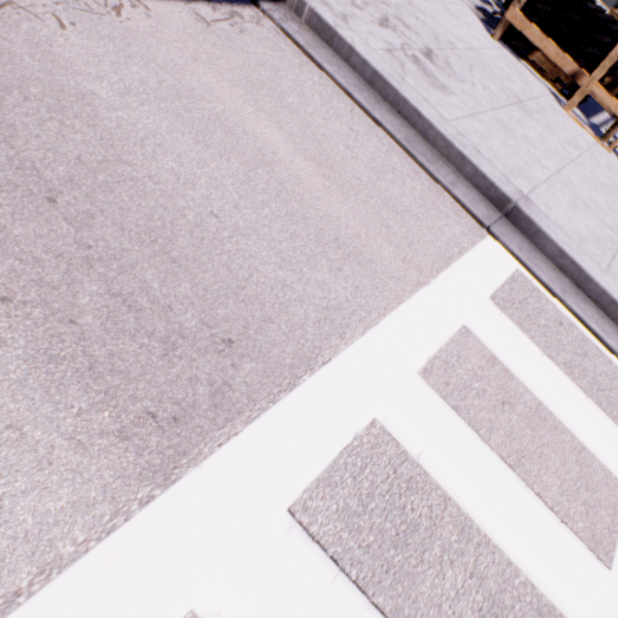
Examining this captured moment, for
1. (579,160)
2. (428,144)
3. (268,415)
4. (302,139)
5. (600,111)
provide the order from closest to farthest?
1. (268,415)
2. (302,139)
3. (428,144)
4. (579,160)
5. (600,111)

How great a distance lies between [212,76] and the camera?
4305mm

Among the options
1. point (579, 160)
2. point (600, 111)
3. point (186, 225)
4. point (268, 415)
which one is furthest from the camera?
point (600, 111)

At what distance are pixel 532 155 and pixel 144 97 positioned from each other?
15.7ft

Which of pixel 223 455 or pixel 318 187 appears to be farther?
pixel 318 187

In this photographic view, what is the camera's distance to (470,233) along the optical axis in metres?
4.56

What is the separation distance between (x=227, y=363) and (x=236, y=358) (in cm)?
6

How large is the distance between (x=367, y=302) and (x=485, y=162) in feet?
9.21

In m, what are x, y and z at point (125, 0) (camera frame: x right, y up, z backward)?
(-1.58, 2.67, -4.46)

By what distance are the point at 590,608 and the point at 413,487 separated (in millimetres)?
1395

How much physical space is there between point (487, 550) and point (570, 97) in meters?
8.98

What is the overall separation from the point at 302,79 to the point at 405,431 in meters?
3.95

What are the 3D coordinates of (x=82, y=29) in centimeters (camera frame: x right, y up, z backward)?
(-172, 212, -393)

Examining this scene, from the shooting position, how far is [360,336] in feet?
10.1

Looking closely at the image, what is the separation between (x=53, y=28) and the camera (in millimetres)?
3784

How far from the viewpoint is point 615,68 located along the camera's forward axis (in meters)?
9.18

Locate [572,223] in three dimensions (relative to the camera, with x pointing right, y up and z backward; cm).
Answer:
(316, 100, -516)

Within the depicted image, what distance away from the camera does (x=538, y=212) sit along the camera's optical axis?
4860mm

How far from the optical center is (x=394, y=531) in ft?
7.46

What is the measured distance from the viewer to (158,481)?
203cm

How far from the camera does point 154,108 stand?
3691 mm

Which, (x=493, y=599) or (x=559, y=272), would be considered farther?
(x=559, y=272)

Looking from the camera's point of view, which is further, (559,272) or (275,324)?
(559,272)
